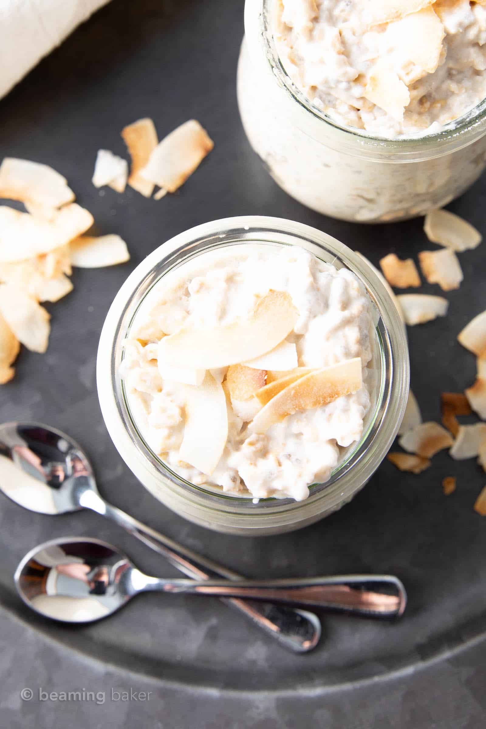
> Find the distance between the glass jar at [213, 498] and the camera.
The camera is 26.2 cm from the glass jar at [213, 498].
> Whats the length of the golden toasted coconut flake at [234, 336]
around 3.6 cm
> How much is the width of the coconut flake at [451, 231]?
Approximately 1.1 cm.
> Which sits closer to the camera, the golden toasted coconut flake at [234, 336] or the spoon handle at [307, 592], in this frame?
The golden toasted coconut flake, by the look of it.
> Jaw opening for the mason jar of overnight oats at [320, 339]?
Looks like 8.5 cm.
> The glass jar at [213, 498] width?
I'd put it at 8.7 cm.
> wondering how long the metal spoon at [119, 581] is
Approximately 12.5 cm.
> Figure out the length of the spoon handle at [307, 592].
That's around 8.3 cm.
